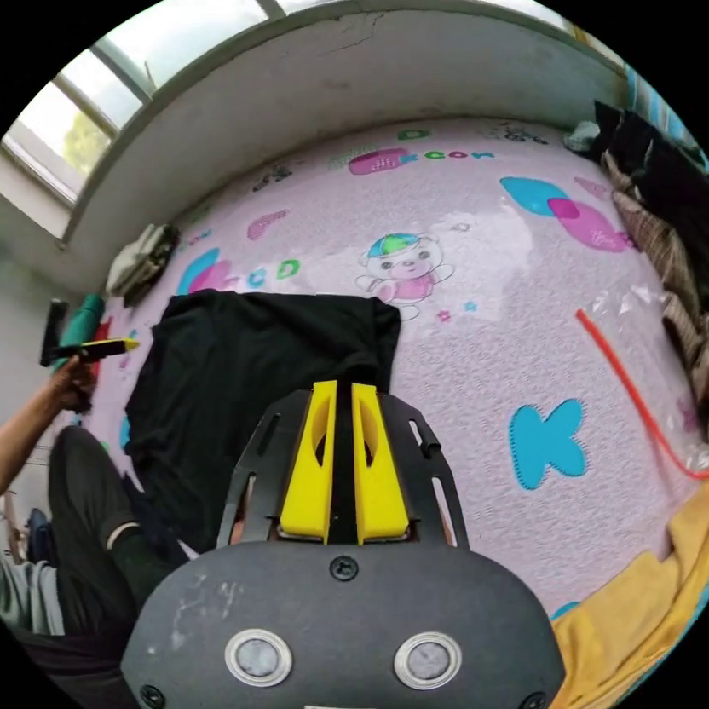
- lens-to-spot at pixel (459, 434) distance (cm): 21.8
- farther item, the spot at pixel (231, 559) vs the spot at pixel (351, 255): spot at pixel (351, 255)
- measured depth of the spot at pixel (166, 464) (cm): 30.4
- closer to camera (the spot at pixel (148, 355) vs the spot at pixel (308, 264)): spot at pixel (308, 264)
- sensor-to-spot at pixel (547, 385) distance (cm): 20.9
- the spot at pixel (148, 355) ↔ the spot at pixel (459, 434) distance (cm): 64.6
